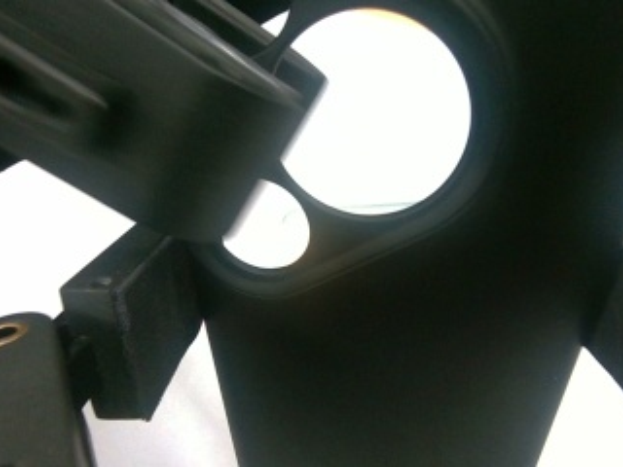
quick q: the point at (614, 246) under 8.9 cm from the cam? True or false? true
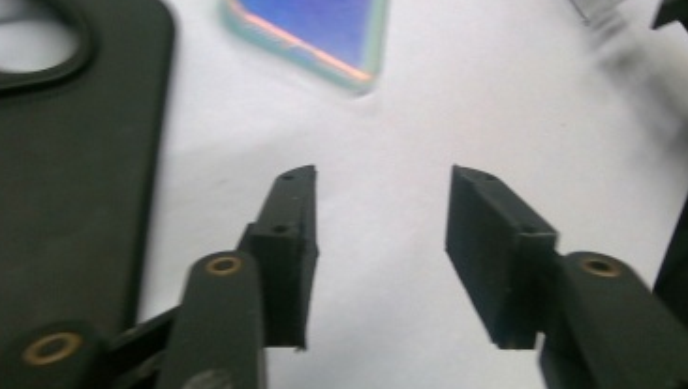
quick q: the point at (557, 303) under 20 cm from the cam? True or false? true
